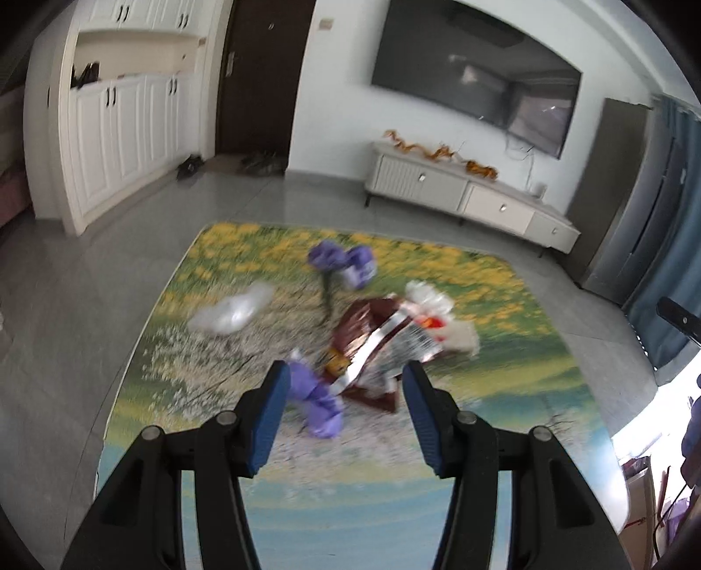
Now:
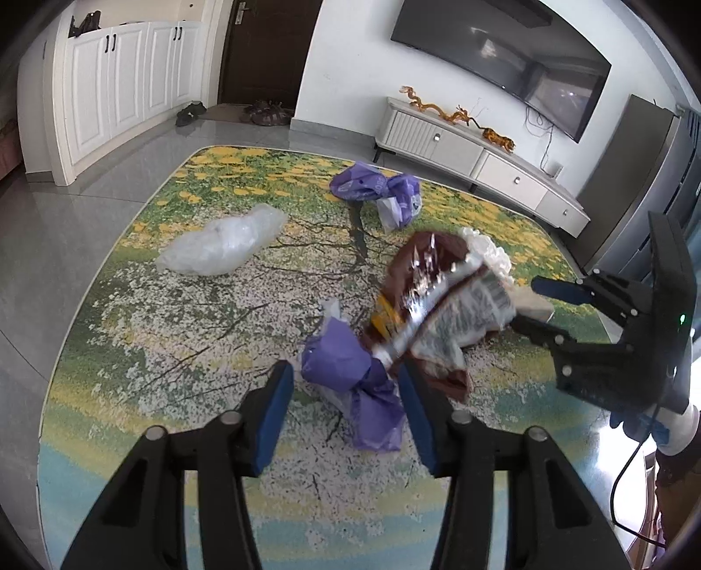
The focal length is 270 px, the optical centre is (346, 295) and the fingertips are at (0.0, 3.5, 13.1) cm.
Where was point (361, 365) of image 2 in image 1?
[311, 385]
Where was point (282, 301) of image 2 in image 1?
[273, 348]
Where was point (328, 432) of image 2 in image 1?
[300, 428]
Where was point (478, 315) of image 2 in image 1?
[405, 354]
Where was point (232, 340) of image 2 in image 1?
[242, 374]
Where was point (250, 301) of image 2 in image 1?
[252, 350]
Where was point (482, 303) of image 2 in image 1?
[406, 346]
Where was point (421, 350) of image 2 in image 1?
[364, 381]
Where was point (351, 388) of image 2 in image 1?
[308, 398]
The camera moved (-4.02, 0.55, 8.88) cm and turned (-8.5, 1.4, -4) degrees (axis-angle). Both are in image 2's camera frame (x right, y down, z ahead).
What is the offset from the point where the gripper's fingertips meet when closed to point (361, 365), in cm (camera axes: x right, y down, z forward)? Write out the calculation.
Match in image 1: (311, 385)
Lens distortion: small
Without the rotation = (311, 385) rotated by (8.5, -1.4, 4) degrees = (301, 340)
Shift in x = 301 - 361 = -60 px
Pixels from centre = 301 - 346 = -45 px
Depth = (focal length × move right - pixels from centre × move ahead) / shift = (270 × (-4.02) - (-45) × 8.88) / (-60) = (-1085.4 - (-399.6)) / (-60) = -685.8 / (-60) = 11.4 cm
Right of the camera = (x - centre x) × depth / focal length = (361 - 346) × 11.4 / 270 = 0.6 cm
Down from the camera = (y - centre y) × depth / focal length = (365 - 295) × 11.4 / 270 = 3.0 cm
Offset = (right, down, depth) - fingertips = (0.6, 3.0, 11.4) - (0.0, 3.5, 13.1) = (0.6, -0.5, -1.7) cm
Between the fingers? yes
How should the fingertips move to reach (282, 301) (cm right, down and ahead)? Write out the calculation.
Match in image 1: (273, 348)
Lens distortion: too large to triangulate
Estimated depth ≈ 16.9 cm
Right of the camera = (x - centre x) × depth / focal length = (282 - 346) × 16.9 / 270 = -4.0 cm
Down from the camera = (y - centre y) × depth / focal length = (301 - 295) × 16.9 / 270 = 0.4 cm
Offset = (right, down, depth) - fingertips = (-4.0, 0.4, 16.9) - (0.0, 3.5, 13.1) = (-4.0, -3.1, 3.8) cm
Between the fingers? no
